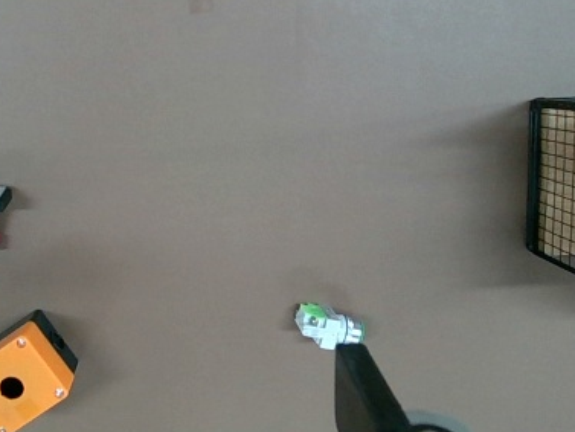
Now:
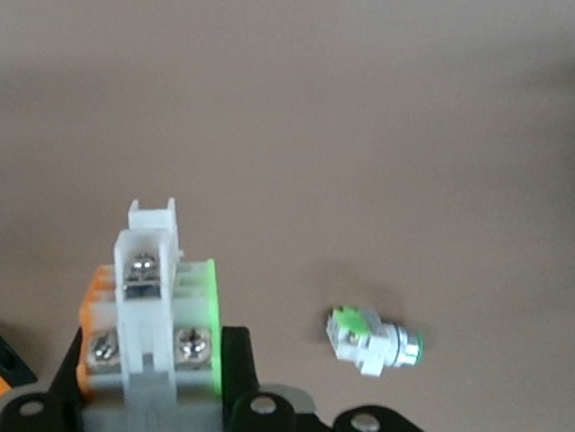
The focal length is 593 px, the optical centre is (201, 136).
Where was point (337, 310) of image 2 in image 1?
[303, 304]
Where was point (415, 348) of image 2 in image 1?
[358, 331]
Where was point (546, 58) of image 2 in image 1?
[438, 126]
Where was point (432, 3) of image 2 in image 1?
[362, 88]
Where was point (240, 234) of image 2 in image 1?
[233, 246]
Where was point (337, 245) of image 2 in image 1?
[302, 255]
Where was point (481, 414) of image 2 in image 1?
[410, 389]
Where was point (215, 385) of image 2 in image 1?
moved
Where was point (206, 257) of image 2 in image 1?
[209, 263]
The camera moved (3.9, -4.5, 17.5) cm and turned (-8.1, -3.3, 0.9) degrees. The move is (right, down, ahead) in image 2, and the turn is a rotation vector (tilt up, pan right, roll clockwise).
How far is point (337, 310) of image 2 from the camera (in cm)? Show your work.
Same point in image 1: (303, 304)
Lens distortion: small
Corrected for the turn = (303, 304) rotated by (8.1, 3.3, -0.9) degrees = (337, 216)
Disparity in y = 216 - 310 = -94 px
Pixels from centre = 216 - 136 = 80 px
Depth = (focal length × move down - pixels from centre × move ahead) / disparity = (593 × (-4.5) - 80 × 17.5) / (-94) = (-2668.5 - 1400) / (-94) = -4068.5 / (-94) = 43.3 cm
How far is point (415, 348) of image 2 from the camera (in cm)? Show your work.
Same point in image 1: (358, 331)
Lens distortion: small
Corrected for the turn = (358, 331) rotated by (8.1, 3.3, -0.9) degrees = (391, 241)
Disparity in y = 241 - 348 = -107 px
Pixels from centre = 241 - 136 = 105 px
Depth = (focal length × move down - pixels from centre × move ahead) / disparity = (593 × (-4.5) - 105 × 17.5) / (-107) = (-2668.5 - 1837.5) / (-107) = -4506 / (-107) = 42.1 cm
